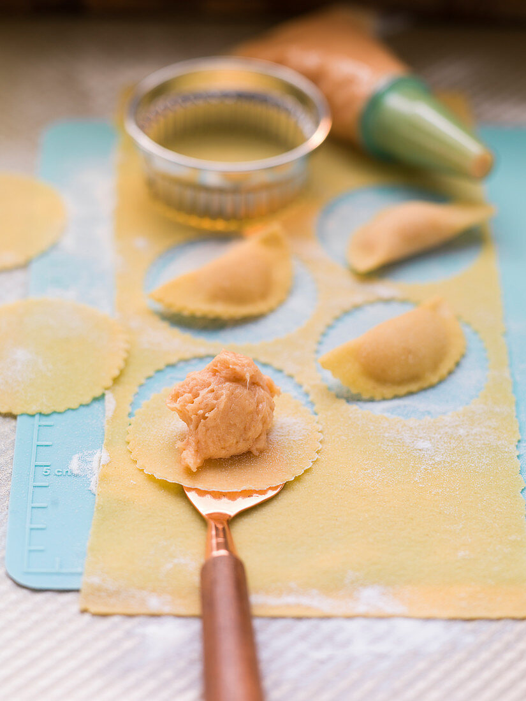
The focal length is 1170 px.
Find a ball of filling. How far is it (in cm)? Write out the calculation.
Position in the image: (224, 409)
Opposite edges: (186, 465), (254, 363)
Size in pixels = √((254 - 186)² + (465 - 363)²) = 123 px
Real size ≈ 4.2 cm
Depth = focal length × real size / size in pixels = 1170 × 4.2 / 123 = 40.0 cm
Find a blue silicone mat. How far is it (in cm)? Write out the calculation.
Position in the image: (76, 429)
Opposite edges: (44, 587), (90, 121)
Size in pixels = √((90 - 44)² + (587 - 121)²) = 468 px
Real size ≈ 16.8 cm
Depth = focal length × real size / size in pixels = 1170 × 16.8 / 468 = 42.0 cm
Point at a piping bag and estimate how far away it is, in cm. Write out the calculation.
Position in the image: (372, 91)
Opposite edges: (283, 23), (483, 175)
Size in pixels = √((483 - 283)² + (175 - 23)²) = 251 px
Real size ≈ 11.2 cm
Depth = focal length × real size / size in pixels = 1170 × 11.2 / 251 = 52.2 cm
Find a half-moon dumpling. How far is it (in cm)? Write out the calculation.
Position in the image: (400, 353)
Opposite edges: (336, 377), (461, 329)
Size in pixels = √((461 - 336)² + (377 - 329)²) = 134 px
Real size ≈ 5.0 cm
Depth = focal length × real size / size in pixels = 1170 × 5.0 / 134 = 43.7 cm
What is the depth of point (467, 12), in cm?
60.4
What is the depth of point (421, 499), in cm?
40.1
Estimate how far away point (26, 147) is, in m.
0.53
